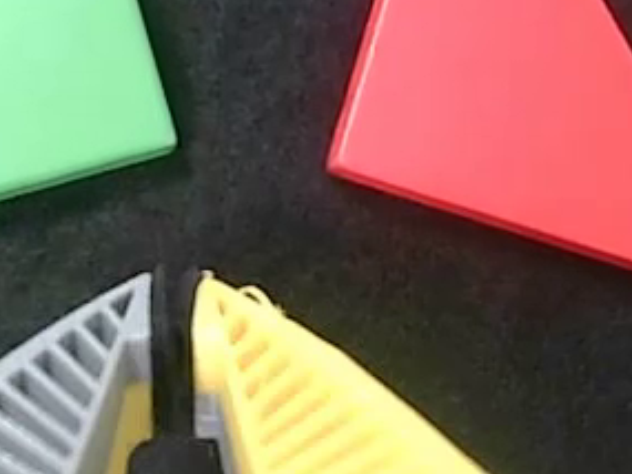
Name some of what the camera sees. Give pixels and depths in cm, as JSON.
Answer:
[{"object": "green square", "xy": [25, 65], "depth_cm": 15.2}, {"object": "large red triangle", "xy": [520, 65], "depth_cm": 16.4}]

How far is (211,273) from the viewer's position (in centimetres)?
16.2

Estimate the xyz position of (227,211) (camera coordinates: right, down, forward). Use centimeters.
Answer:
(-1.5, -0.4, 16.4)

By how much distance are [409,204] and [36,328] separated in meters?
0.064

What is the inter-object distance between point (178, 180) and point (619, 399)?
0.260 ft

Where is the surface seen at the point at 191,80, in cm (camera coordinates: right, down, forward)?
(-2.1, -2.6, 16.6)

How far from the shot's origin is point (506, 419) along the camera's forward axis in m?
0.166

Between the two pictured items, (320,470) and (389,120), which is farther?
(389,120)

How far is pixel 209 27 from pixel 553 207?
64mm

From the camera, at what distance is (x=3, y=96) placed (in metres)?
0.152

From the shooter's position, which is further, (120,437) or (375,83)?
(375,83)

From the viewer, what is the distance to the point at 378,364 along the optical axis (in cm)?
16.4

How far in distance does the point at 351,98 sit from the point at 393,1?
1.8 cm

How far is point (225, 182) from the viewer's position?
16.5 cm

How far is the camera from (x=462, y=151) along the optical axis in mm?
162

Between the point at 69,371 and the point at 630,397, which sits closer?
the point at 69,371

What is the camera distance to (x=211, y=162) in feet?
0.541

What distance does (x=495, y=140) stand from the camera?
6.40 inches
